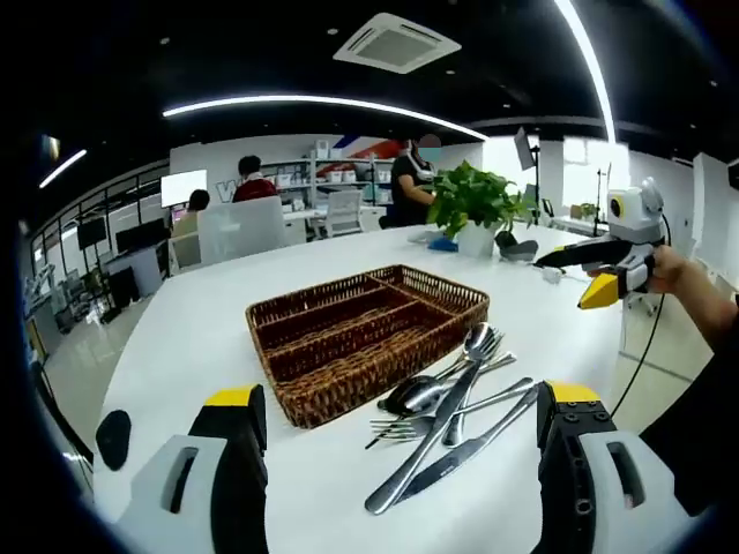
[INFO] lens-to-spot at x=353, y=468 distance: 17 cm
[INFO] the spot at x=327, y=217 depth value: 237 cm
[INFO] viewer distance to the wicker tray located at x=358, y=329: 33 cm
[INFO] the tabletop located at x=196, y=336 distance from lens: 35 cm
